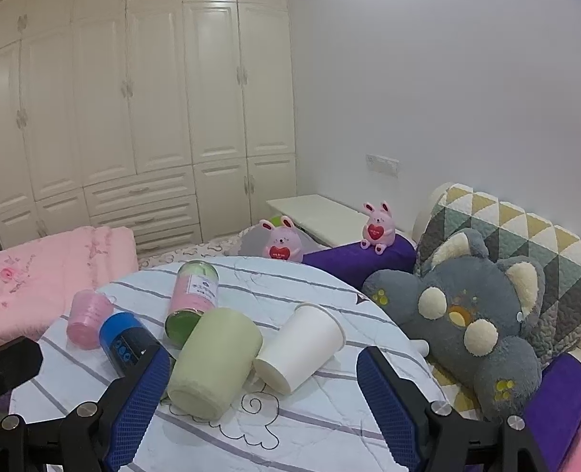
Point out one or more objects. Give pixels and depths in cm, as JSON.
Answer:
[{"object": "grey plush", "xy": [463, 324], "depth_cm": 64.4}]

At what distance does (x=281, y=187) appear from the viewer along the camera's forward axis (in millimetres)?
2318

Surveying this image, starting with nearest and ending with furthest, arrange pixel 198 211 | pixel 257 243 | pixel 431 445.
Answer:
pixel 431 445 < pixel 257 243 < pixel 198 211

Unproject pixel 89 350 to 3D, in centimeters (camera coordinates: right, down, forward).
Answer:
(-28.2, 15.4, 32.0)

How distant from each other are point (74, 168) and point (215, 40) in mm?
1322

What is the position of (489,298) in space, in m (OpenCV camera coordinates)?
(0.516, 0.139, 0.616)

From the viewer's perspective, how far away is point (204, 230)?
2.132 meters

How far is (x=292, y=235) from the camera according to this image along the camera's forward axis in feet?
2.649

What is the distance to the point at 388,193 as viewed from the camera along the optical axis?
4.729 ft

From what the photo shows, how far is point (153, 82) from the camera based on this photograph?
5.372ft

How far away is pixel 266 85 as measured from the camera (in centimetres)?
198.8

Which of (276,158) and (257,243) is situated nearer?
(257,243)

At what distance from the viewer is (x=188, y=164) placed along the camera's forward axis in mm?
1937

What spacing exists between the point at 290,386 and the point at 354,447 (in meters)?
0.089

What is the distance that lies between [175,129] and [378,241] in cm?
156.5

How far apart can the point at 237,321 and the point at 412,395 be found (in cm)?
24.1

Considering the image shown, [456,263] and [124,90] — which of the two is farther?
[124,90]

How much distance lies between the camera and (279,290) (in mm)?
475
